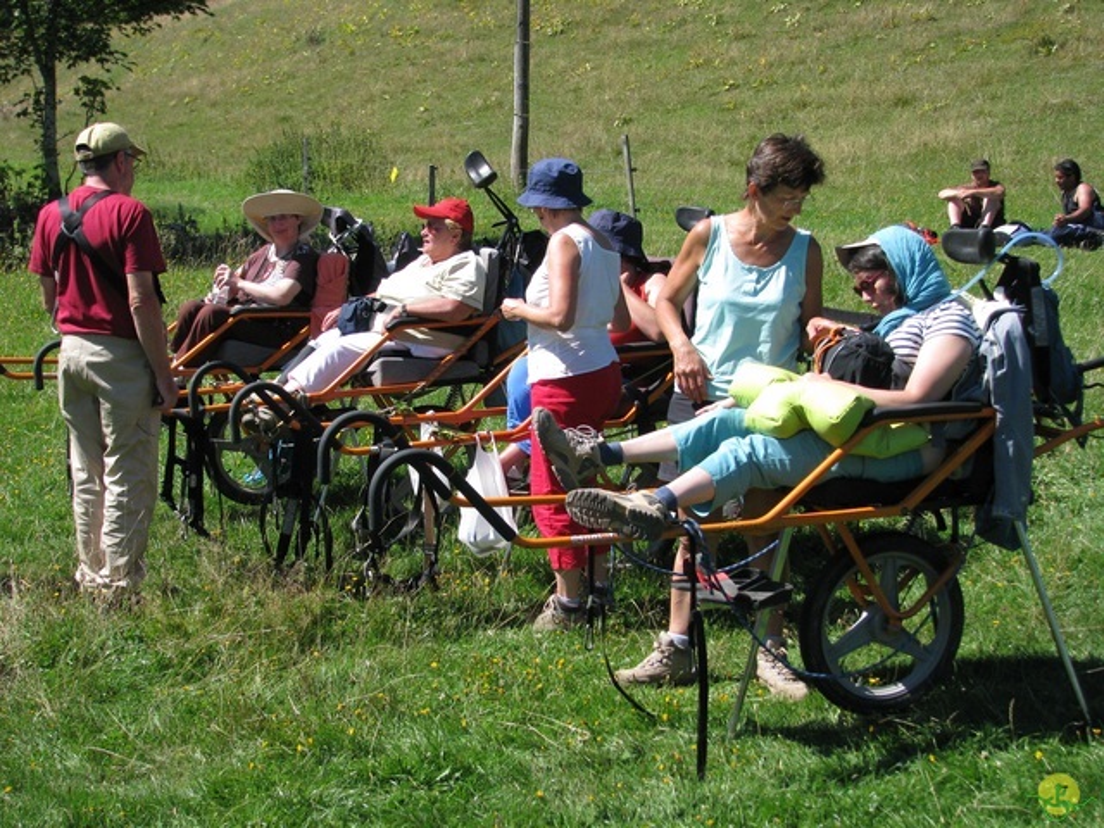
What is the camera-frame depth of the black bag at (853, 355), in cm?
480.1
